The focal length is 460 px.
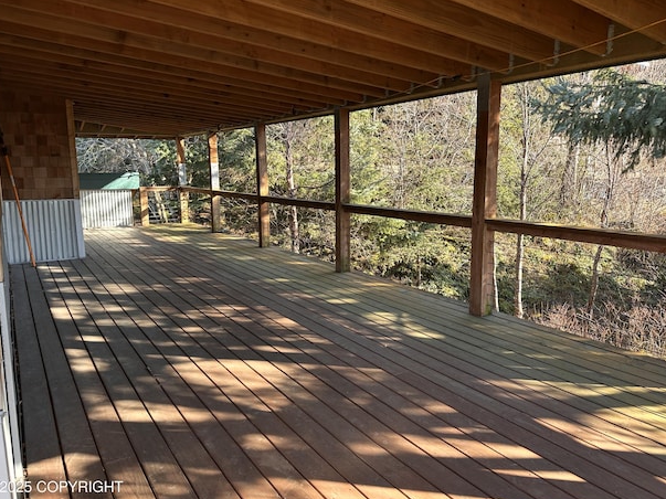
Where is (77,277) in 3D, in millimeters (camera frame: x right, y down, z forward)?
(-3405, 376, 6156)

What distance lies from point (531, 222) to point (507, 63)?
1.40 m

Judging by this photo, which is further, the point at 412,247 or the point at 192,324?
the point at 412,247

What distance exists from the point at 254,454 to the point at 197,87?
476cm

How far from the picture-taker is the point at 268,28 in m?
3.17

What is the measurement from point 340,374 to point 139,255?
5781 mm

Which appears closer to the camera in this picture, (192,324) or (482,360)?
(482,360)

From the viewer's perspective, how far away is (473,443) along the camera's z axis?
2.36 m

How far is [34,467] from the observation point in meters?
2.20

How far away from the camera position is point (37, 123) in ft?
22.3

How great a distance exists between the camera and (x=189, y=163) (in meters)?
17.6

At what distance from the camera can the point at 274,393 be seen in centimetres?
293

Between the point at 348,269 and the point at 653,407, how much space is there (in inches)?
171

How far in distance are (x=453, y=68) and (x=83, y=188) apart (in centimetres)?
1037

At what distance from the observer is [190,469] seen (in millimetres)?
2165

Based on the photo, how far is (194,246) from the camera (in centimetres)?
886

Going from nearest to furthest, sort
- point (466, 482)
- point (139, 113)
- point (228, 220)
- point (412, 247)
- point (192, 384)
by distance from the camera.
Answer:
point (466, 482), point (192, 384), point (139, 113), point (412, 247), point (228, 220)

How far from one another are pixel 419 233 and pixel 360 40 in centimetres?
888

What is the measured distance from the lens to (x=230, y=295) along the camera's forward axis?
17.5 feet

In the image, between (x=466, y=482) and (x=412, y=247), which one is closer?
(x=466, y=482)

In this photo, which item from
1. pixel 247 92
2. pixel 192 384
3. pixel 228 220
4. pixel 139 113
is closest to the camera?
pixel 192 384

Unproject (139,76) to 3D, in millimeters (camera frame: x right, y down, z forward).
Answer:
(-2105, -1884, 4997)

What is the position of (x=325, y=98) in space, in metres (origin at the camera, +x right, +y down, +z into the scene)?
(-0.10, -1.98, 5.98)
